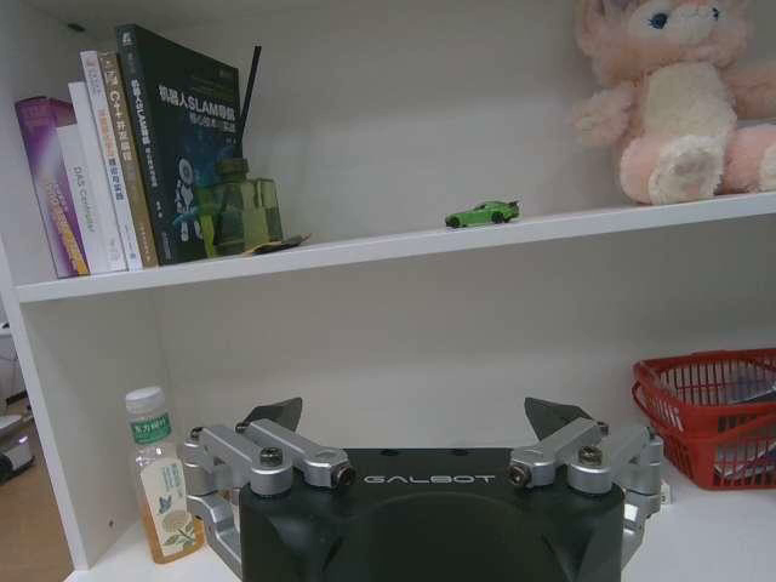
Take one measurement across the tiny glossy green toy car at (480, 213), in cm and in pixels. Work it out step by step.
True size ≈ 8.0 cm
Edges: (446, 218), (519, 209)
Size in pixels = √((519 - 446)² + (218 - 209)²) = 74 px
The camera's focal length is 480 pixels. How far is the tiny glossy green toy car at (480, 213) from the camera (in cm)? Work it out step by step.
Depth = focal length × true size / size in pixels = 480 × 8.0 / 74 = 51.9 cm
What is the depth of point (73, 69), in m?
0.632
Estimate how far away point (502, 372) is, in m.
0.723
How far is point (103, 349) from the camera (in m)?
0.632
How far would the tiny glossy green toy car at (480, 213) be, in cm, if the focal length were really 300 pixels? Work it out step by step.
Depth = focal length × true size / size in pixels = 300 × 8.0 / 74 = 32.4 cm
